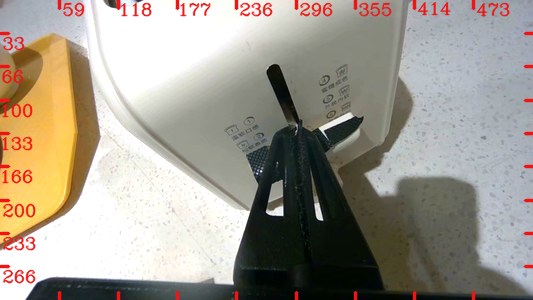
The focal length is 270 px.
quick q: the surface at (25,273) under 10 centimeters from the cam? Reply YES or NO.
NO
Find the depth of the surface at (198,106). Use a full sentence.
Relative to the camera, the surface at (198,106) sits at a depth of 10.1 centimeters.
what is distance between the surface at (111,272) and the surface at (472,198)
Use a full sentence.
The surface at (111,272) and the surface at (472,198) are 30.9 centimeters apart.
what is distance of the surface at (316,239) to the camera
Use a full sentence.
Measured from the camera, the surface at (316,239) is 7.6 centimeters away.
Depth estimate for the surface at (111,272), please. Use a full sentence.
The surface at (111,272) lies at roughly 24.4 centimeters from the camera.
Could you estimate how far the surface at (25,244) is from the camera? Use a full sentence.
Looking through the camera, the surface at (25,244) is about 27.8 centimeters away.
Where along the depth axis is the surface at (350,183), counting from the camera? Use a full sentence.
In camera coordinates, the surface at (350,183) has a depth of 22.1 centimeters.
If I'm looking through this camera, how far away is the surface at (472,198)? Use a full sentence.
The camera is separated from the surface at (472,198) by 19.6 centimeters.
